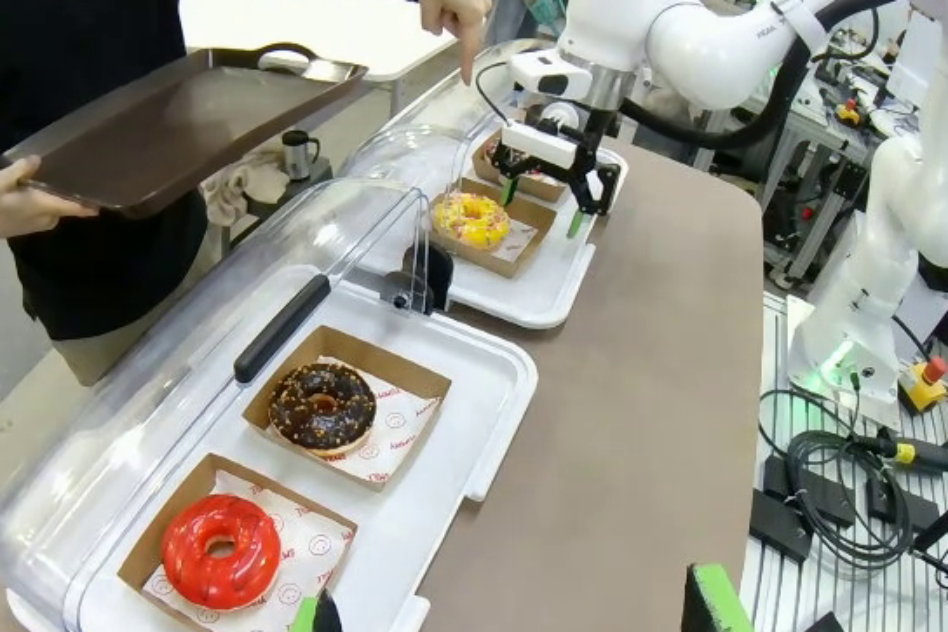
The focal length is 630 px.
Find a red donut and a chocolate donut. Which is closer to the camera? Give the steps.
Red donut: at (230, 582), depth ≈ 42.1 cm
Chocolate donut: at (323, 404), depth ≈ 53.6 cm
Depths: 42.1 < 53.6
Closer: red donut
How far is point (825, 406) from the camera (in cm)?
87.9
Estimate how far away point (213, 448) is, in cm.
52.3
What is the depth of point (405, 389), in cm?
58.7
